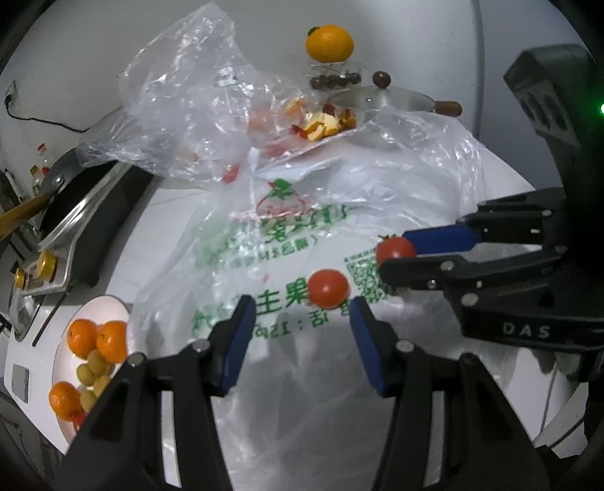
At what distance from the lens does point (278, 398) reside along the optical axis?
4.88 inches

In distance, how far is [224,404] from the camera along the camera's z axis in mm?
122

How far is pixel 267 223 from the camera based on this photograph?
0.721 feet

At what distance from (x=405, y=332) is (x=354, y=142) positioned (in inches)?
6.12

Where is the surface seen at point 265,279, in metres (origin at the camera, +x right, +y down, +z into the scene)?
(-0.030, 0.029, 0.191)

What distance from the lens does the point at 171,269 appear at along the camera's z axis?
7.53 inches

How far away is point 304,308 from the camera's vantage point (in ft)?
0.55

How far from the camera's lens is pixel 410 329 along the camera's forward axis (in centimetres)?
13.8

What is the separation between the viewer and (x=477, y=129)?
590 mm

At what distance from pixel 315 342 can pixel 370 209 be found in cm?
13.1

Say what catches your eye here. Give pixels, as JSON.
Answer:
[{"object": "crumpled clear bag", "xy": [181, 76]}]

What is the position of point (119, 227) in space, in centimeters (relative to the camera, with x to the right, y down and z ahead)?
(-30.9, -2.8, 30.7)

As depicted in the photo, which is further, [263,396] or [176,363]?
[263,396]

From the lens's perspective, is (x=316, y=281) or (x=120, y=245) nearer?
(x=316, y=281)

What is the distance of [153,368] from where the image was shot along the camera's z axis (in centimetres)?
6.4

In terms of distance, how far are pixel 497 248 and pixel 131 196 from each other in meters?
0.53

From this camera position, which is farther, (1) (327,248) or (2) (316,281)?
(1) (327,248)

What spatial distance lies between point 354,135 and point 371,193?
5.7 cm
